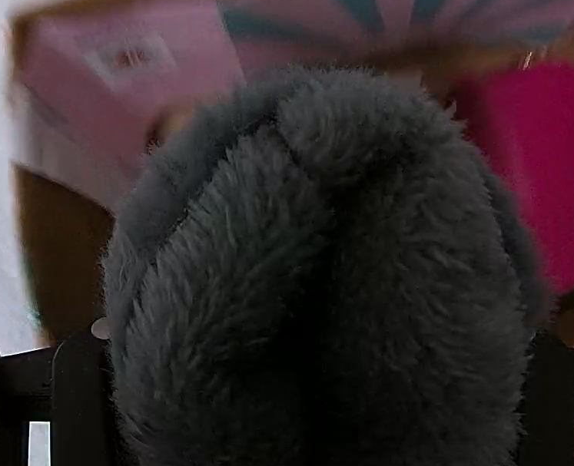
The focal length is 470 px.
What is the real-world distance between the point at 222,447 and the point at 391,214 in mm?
38

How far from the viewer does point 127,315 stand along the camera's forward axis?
66 mm

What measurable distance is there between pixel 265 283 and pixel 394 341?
0.018 metres

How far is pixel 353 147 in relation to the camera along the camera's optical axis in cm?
6.0

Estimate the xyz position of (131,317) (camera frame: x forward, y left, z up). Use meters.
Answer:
(0.065, 0.022, -0.013)

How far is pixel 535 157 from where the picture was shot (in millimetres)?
171

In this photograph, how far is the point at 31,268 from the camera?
13.0 cm

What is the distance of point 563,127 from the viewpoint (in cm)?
17.2

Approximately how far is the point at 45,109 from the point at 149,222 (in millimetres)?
105

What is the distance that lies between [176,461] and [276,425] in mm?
15

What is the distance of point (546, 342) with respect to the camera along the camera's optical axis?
0.243 ft

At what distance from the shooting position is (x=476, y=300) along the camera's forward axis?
0.057 m

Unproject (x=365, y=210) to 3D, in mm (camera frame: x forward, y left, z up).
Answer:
(61, -10, 3)

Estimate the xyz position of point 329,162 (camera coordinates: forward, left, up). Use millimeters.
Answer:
(60, -5, 9)

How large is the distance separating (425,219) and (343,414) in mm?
28

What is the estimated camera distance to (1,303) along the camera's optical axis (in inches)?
9.81

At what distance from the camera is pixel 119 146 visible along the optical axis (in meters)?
0.193

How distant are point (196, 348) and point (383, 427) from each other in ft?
0.085
